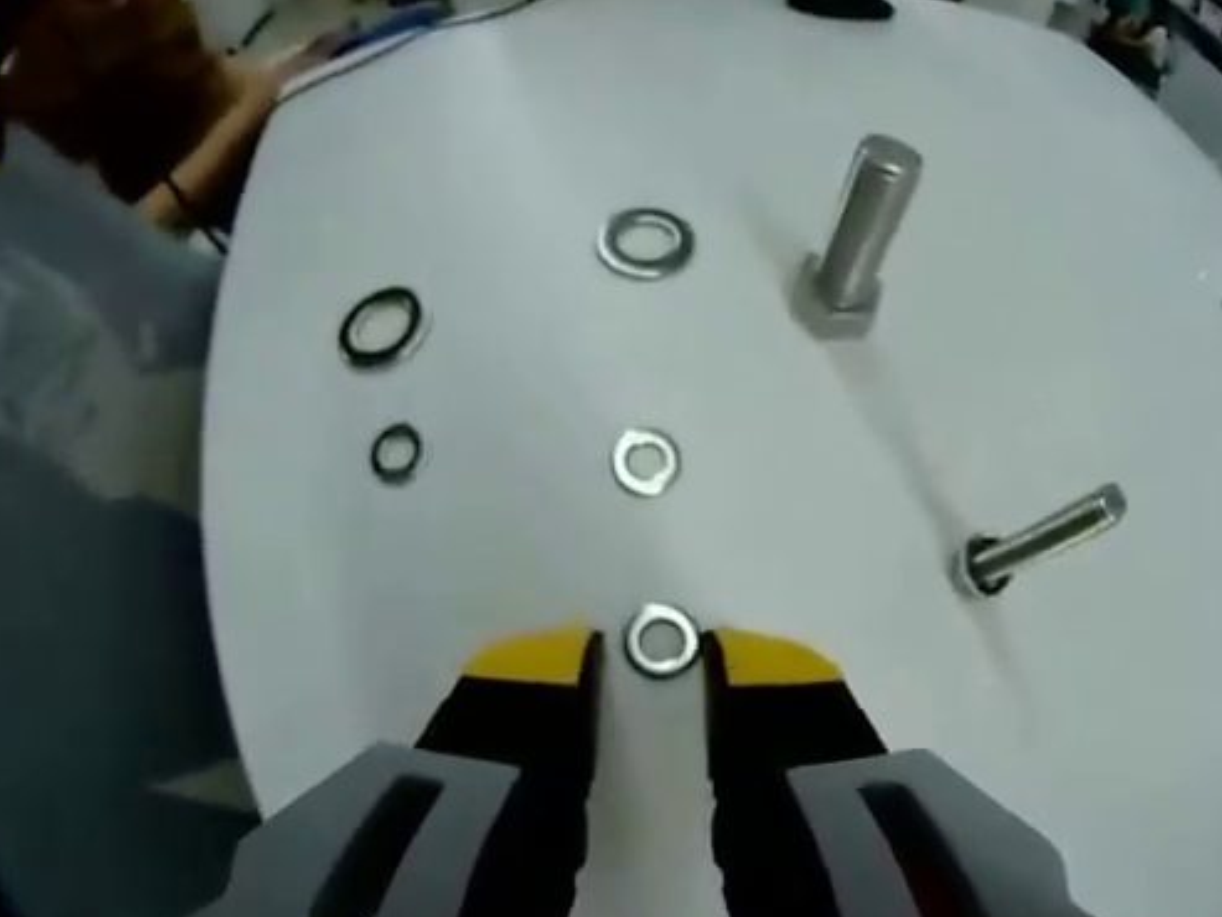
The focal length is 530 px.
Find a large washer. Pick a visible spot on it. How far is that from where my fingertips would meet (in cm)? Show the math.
Where the fingertips would meet: at (648, 642), depth ≈ 12.5 cm
Large washer: at (645, 244), depth ≈ 18.9 cm
Ahead = object depth - fingertip depth = 18.9 - 12.5 = 6.4 cm
Right of the fingertips ≈ 0.1 cm
Down from the fingertips ≈ -12.0 cm
Total distance = √(ahead² + right² + down²) = √(6.4² + 0.1² + (-12.0)²) = 13.6 cm
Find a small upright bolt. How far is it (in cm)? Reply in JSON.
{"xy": [1042, 536], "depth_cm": 9.5}
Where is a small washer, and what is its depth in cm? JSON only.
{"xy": [663, 643], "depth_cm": 12.3}
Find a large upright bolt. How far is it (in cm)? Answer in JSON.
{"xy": [863, 231], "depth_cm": 13.5}
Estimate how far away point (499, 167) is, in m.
0.217
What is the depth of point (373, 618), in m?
0.124
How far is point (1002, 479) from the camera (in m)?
0.141
